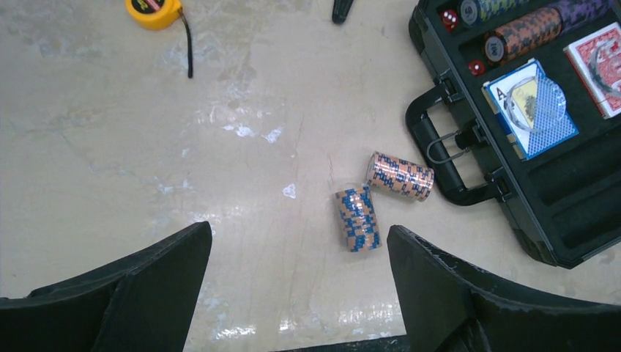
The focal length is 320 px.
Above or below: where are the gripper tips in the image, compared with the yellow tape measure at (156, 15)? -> Below.
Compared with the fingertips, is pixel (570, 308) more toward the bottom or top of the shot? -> Bottom.
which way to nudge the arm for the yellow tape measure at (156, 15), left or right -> left
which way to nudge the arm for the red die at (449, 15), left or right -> right
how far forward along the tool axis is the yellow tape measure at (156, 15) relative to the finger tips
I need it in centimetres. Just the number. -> 31.2
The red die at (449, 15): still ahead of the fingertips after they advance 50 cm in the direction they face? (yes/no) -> No.
